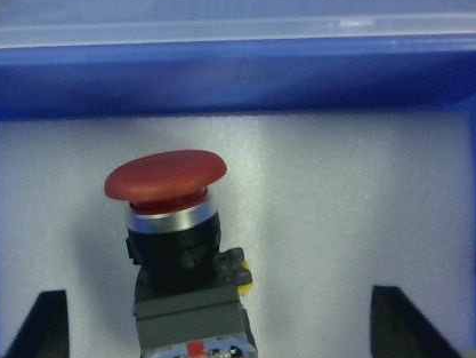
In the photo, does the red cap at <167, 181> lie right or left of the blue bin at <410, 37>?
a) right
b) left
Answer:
b
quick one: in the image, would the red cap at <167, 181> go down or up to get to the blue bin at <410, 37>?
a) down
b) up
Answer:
b
